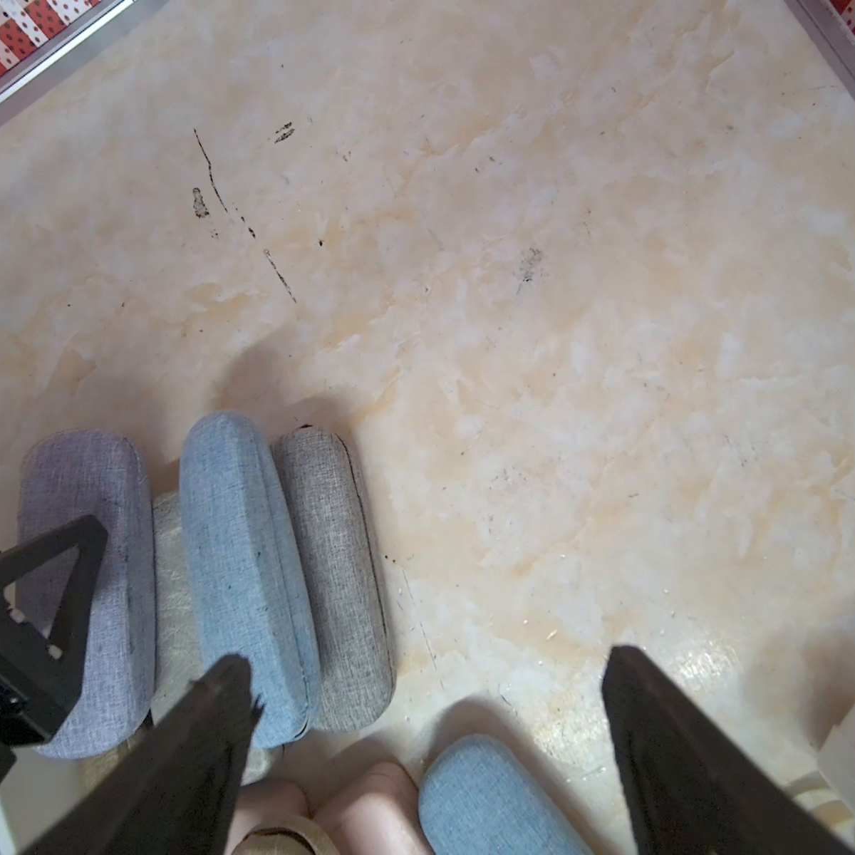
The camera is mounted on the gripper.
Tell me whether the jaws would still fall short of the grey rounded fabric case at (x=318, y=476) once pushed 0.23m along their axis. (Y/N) N
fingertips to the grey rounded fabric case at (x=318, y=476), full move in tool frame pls Go 6cm to the left, 6cm down and 17cm forward.
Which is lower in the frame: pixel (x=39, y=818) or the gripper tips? In the frame, pixel (x=39, y=818) appears lower than the gripper tips.
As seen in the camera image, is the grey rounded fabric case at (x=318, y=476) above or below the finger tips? The grey rounded fabric case at (x=318, y=476) appears above the finger tips in the camera image.
